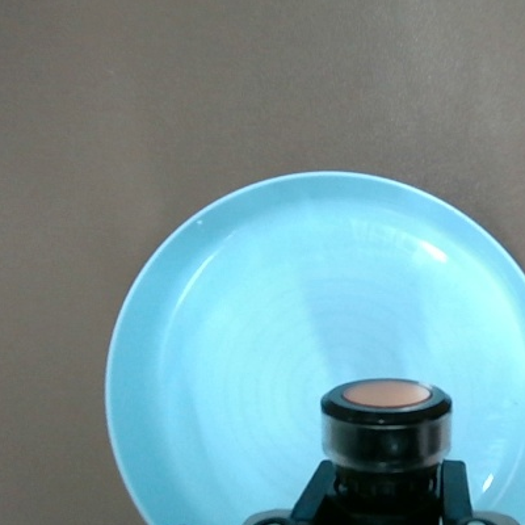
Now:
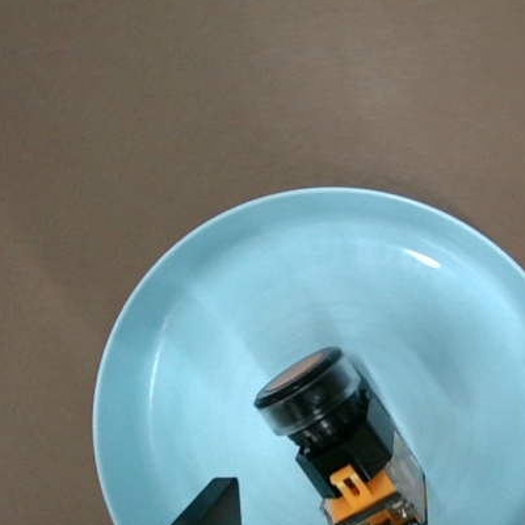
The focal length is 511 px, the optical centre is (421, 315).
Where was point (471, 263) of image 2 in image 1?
[505, 302]
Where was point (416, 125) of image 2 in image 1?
[503, 163]
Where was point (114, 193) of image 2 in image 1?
[209, 112]
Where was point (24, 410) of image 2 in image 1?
[47, 273]
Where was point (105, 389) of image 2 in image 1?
[138, 286]
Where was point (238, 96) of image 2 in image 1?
[356, 72]
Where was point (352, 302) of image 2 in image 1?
[387, 294]
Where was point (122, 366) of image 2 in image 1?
[161, 272]
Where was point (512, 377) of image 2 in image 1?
[500, 411]
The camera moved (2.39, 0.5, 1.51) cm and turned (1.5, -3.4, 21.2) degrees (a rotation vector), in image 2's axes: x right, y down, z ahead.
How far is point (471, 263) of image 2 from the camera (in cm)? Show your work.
Same point in image 1: (505, 302)
Lens distortion: small
Without the rotation = (505, 302) rotated by (-1.5, 3.4, -21.2) degrees = (528, 280)
Parallax in x = 528 − 471 = 57 px
Pixels from centre = 528 − 421 = 107 px
Depth = (focal length × move right − pixels from centre × move ahead) ÷ parallax = (511 × 2.39 − 107 × 1.51) ÷ 57 = (1221.29 − 161.57) ÷ 57 = 1059.72 ÷ 57 = 18.6 cm
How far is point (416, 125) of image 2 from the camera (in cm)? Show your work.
Same point in image 1: (503, 163)
Lens distortion: small
Without the rotation = (503, 163) rotated by (-1.5, 3.4, -21.2) degrees = (475, 151)
Parallax in x = 475 − 416 = 59 px
Pixels from centre = 475 − 421 = 54 px
Depth = (focal length × move right − pixels from centre × move ahead) ÷ parallax = (511 × 2.39 − 54 × 1.51) ÷ 59 = (1221.29 − 81.54) ÷ 59 = 1139.75 ÷ 59 = 19.3 cm
